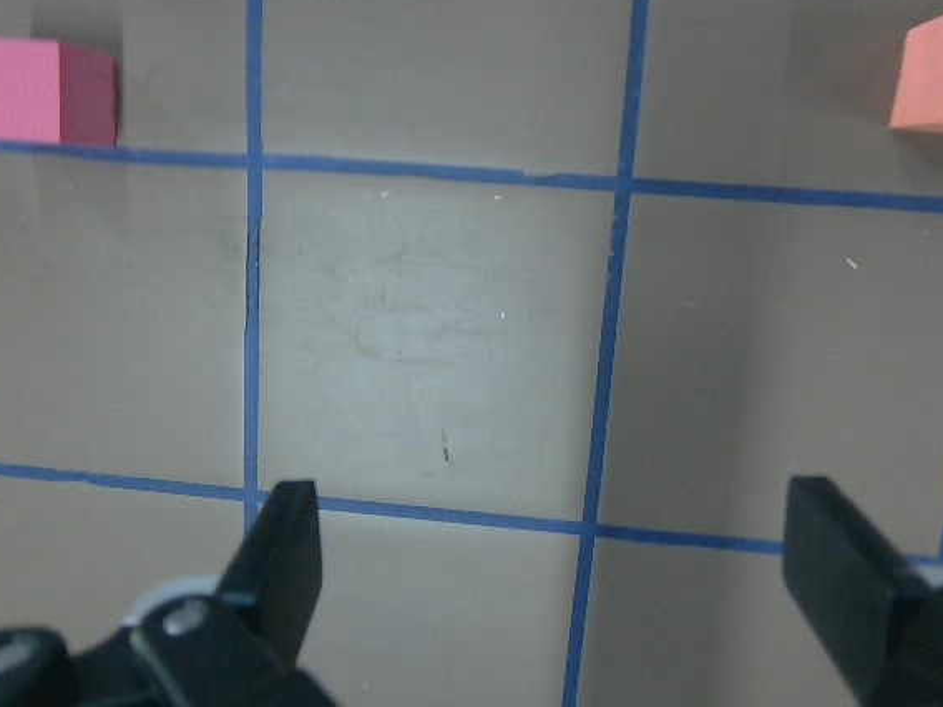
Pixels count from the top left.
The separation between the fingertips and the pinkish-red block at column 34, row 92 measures 43.6 centimeters.
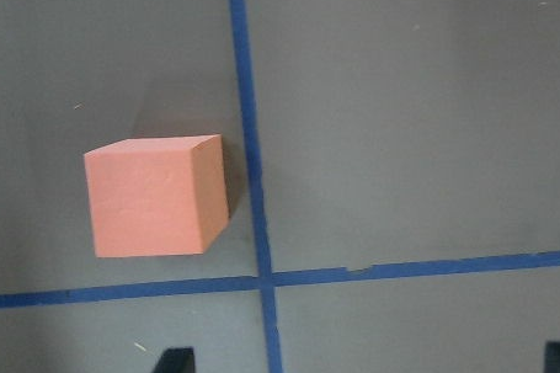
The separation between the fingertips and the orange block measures 18.4 centimeters.
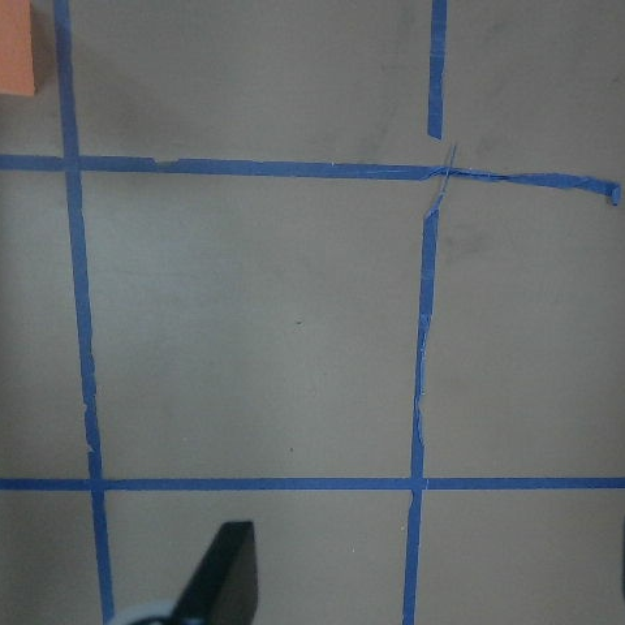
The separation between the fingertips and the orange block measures 38.4 centimeters.
